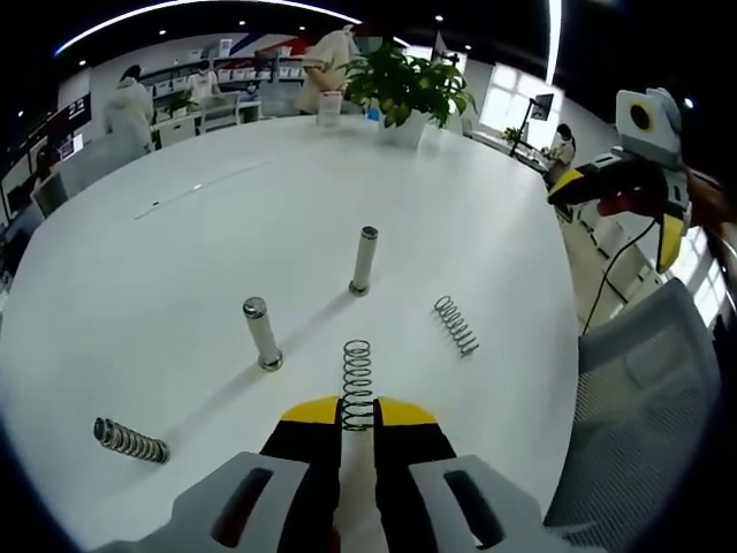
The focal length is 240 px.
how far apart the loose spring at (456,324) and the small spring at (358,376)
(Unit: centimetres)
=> Around 9.2 centimetres.
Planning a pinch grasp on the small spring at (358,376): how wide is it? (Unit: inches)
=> Around 0.7 inches.
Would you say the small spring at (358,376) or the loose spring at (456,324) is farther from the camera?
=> The loose spring.
